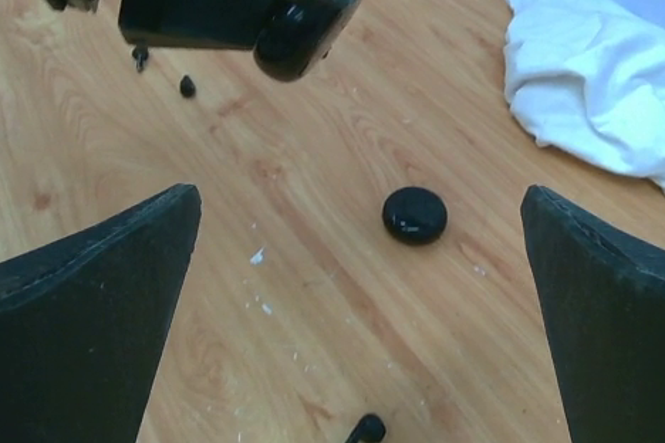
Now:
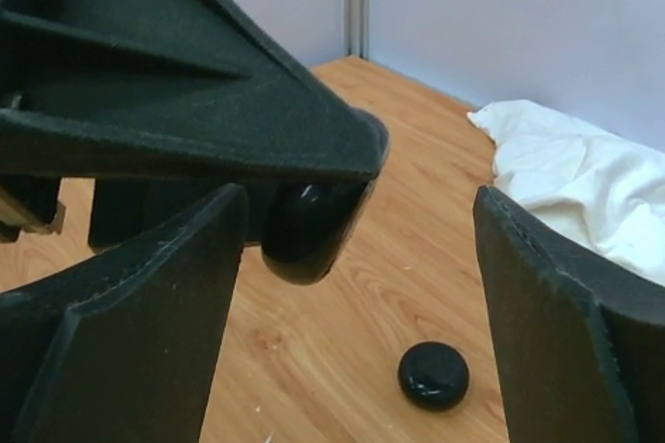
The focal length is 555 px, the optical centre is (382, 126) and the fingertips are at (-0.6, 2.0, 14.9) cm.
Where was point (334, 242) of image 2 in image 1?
[309, 48]
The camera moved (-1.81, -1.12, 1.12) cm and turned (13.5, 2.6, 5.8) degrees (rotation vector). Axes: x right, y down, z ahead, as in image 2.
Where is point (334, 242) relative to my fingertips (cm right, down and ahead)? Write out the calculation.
Same point in image 1: (309, 48)
Lens distortion: small
Corrected for the turn = (309, 48) rotated by (-13.5, -2.6, -5.8) degrees = (283, 188)
Parallax in y = 188 − 242 = -54 px
Pixels from centre = 188 − 126 = 62 px
Depth = (focal length × move down − pixels from centre × move ahead) / parallax = (555 × (-1.12) − 62 × 1.12) / (-54) = (-621.6 − 69.44) / (-54) = -691.04 / (-54) = 12.8 cm
Right of the camera = (x − centre x) × depth / focal length = (334 − 382) × 12.8 / 555 = -1.1 cm
Down from the camera = (y − centre y) × depth / focal length = (242 − 126) × 12.8 / 555 = 2.7 cm
Offset = (right, down, depth) − fingertips = (-1.1, 2.7, 12.8) − (-0.6, 2.0, 14.9) = (-0.5, 0.7, -2.1) cm
Would closing now pinch that exact spot? maybe
